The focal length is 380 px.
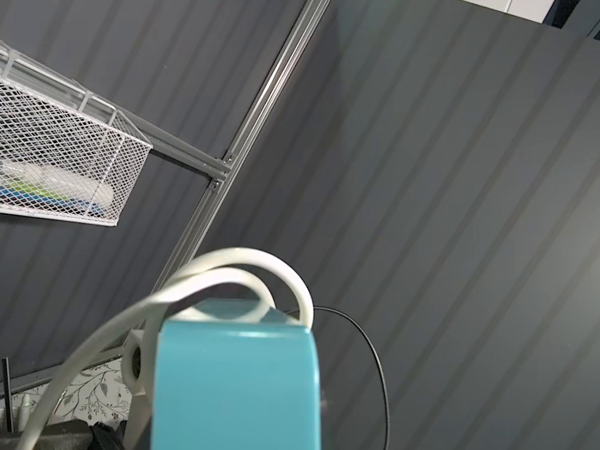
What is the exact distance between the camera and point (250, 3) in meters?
0.645

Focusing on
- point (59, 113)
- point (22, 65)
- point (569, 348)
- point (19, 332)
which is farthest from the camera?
point (569, 348)

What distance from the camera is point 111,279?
68.4 cm

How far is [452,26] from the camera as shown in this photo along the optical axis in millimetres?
760

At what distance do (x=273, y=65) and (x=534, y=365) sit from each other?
69.3 centimetres

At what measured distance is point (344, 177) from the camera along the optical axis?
78.7 cm

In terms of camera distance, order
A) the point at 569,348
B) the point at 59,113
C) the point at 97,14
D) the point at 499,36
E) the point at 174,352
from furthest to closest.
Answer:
the point at 499,36
the point at 569,348
the point at 97,14
the point at 59,113
the point at 174,352

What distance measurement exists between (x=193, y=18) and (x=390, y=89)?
1.335ft

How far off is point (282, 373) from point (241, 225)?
77.2cm

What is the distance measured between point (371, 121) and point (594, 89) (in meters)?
0.337

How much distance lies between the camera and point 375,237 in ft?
2.505

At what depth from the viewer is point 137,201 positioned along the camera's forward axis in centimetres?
64.0

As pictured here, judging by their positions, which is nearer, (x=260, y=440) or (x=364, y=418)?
(x=260, y=440)

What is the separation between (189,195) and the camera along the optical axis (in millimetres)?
777

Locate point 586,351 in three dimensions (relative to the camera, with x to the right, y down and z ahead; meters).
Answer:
(0.428, 0.181, 0.677)

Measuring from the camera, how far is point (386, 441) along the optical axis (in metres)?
0.731

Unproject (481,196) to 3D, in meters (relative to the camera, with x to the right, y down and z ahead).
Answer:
(0.306, -0.048, 0.727)

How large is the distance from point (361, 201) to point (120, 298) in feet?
1.725

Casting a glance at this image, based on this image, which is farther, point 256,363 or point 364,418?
point 364,418

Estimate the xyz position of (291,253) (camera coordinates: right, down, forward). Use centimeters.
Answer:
(-2.5, 5.6, 80.0)

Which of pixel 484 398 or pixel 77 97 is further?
pixel 484 398

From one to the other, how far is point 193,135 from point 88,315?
385mm

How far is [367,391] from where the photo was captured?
29.40 inches
